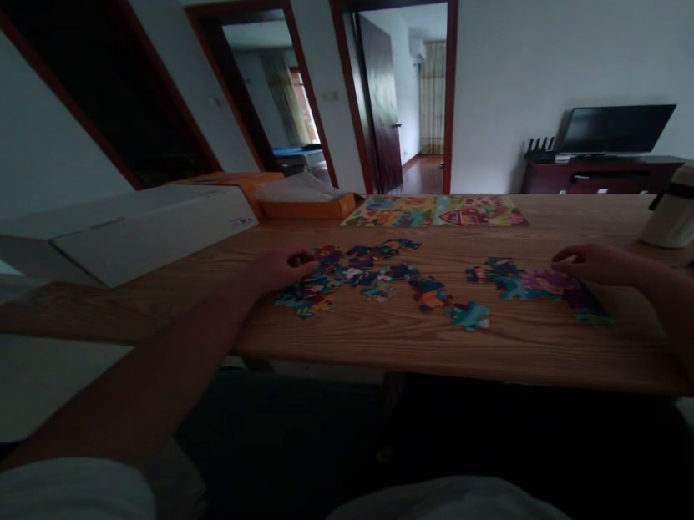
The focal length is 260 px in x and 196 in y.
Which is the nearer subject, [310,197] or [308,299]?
[308,299]

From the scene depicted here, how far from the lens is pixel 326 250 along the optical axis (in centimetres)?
56.7

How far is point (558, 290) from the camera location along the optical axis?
333 mm

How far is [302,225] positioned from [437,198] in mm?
437

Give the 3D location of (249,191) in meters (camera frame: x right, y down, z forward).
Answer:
(-0.238, -0.236, 0.759)

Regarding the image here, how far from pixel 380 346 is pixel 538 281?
273 mm

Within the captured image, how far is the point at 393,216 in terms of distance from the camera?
0.707 metres

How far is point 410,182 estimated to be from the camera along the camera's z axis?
5.298 m

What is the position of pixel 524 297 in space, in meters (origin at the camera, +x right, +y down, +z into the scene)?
(0.254, 0.074, 0.335)

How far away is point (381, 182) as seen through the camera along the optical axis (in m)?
3.142

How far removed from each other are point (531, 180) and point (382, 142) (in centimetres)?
171.0

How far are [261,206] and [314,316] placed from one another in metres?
0.546

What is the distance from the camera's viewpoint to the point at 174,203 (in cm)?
62.1

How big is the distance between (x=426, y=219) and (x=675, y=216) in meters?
0.488

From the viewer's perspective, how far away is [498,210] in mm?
654

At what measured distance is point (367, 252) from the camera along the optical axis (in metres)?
0.537

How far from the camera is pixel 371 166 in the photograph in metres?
2.863

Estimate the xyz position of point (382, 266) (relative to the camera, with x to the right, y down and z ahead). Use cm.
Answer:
(6.6, 1.6, 47.8)

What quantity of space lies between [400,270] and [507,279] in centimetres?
18.0
